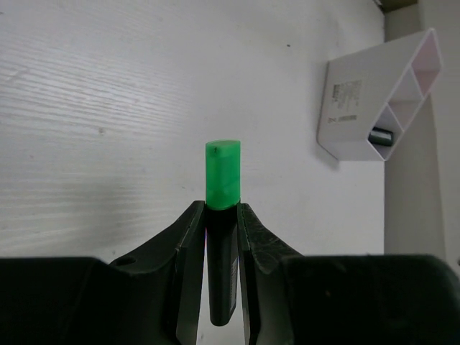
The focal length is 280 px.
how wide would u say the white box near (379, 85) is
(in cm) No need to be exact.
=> 15
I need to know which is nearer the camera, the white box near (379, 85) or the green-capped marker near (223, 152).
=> green-capped marker
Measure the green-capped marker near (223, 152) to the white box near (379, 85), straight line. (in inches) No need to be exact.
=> 13
